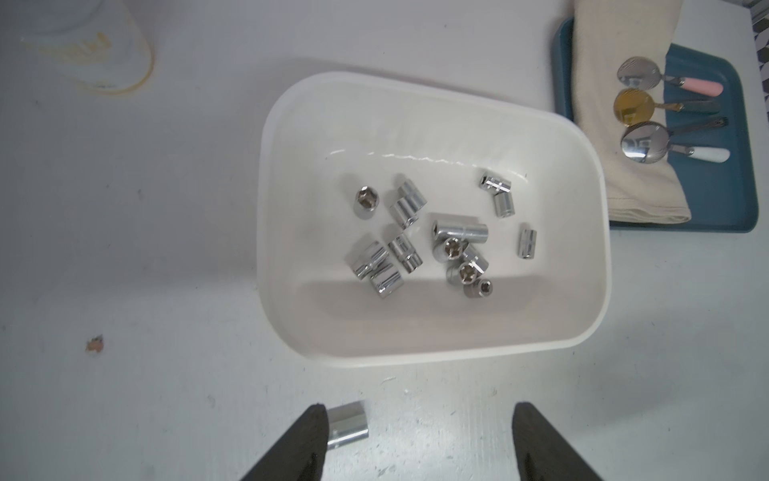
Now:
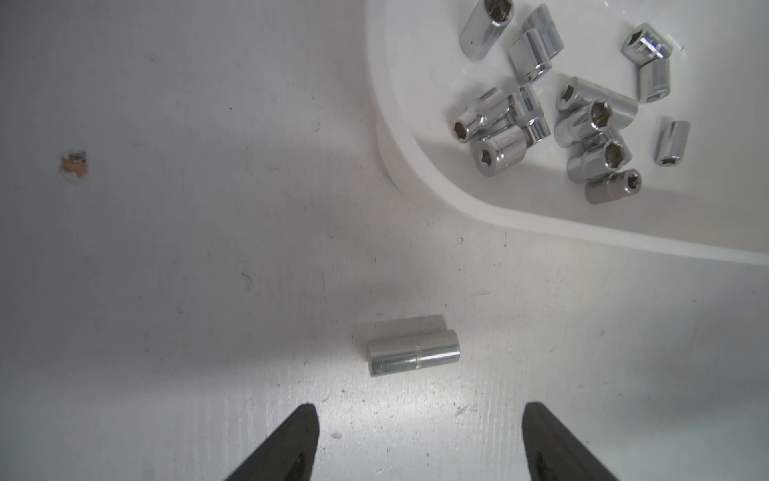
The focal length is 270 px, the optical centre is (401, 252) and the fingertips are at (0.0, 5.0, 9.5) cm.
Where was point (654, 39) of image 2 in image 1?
[495, 180]
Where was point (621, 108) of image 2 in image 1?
[475, 233]
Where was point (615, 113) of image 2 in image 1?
[472, 237]
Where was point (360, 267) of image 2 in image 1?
[293, 376]
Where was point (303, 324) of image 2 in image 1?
[253, 424]
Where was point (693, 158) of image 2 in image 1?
[546, 251]
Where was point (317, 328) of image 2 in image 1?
[263, 425]
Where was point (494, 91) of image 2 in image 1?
[377, 244]
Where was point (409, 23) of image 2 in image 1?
[313, 207]
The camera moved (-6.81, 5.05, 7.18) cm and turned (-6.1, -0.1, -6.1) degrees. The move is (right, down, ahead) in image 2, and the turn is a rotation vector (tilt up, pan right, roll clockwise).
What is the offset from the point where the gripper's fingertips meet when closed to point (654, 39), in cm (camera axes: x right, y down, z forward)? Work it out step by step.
Match in image 1: (495, 180)
Lens distortion: small
Without the rotation = (495, 180) rotated by (6.1, 0.1, 6.1) degrees = (508, 159)
Shift in x = 508 − 654 = -146 px
Pixels from centre = 508 − 401 = 107 px
Depth = (focal length × move right − pixels from centre × move ahead) ÷ shift = (270 × (-6.81) − 107 × 7.18) ÷ (-146) = (-1838.7 − 768.26) ÷ (-146) = -2606.96 ÷ (-146) = 17.9 cm
Right of the camera ≈ 16.7 cm
Down from the camera ≈ -13.4 cm
Offset = (right, down, depth) − fingertips = (16.7, -13.4, 17.9) − (0.0, 5.0, 9.5) = (16.7, -18.4, 8.4) cm
If I closed now, would that point be between the fingertips? no
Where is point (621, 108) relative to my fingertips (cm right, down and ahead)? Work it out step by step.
Match in image 1: (475, 233)
Lens distortion: small
Without the rotation = (475, 233) rotated by (6.1, 0.1, 6.1) degrees = (480, 212)
Shift in x = 480 − 621 = -141 px
Pixels from centre = 480 − 401 = 79 px
Depth = (focal length × move right − pixels from centre × move ahead) ÷ shift = (270 × (-6.81) − 79 × 7.18) ÷ (-141) = (-1838.7 − 567.22) ÷ (-141) = -2405.92 ÷ (-141) = 17.1 cm
Right of the camera ≈ 13.9 cm
Down from the camera ≈ -8.6 cm
Offset = (right, down, depth) − fingertips = (13.9, -8.6, 17.1) − (0.0, 5.0, 9.5) = (13.9, -13.6, 7.6) cm
If I closed now, would that point be between the fingertips? no
